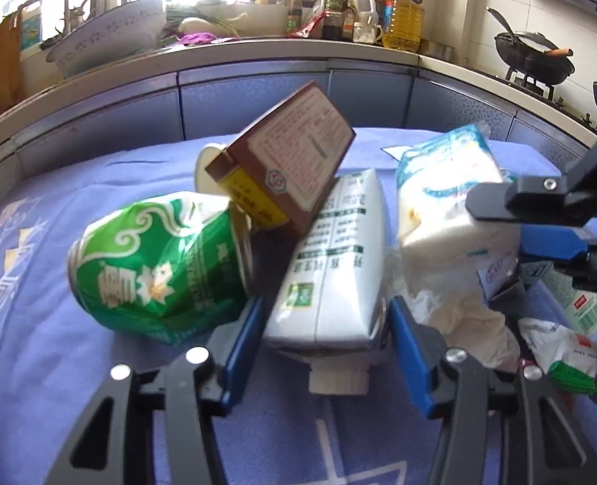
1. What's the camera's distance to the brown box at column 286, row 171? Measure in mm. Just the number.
135
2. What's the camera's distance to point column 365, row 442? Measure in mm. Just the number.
106
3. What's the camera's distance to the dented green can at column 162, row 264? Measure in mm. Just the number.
123
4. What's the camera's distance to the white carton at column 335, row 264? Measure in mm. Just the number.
120
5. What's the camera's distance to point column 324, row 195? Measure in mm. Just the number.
156
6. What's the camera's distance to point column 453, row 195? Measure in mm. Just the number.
109
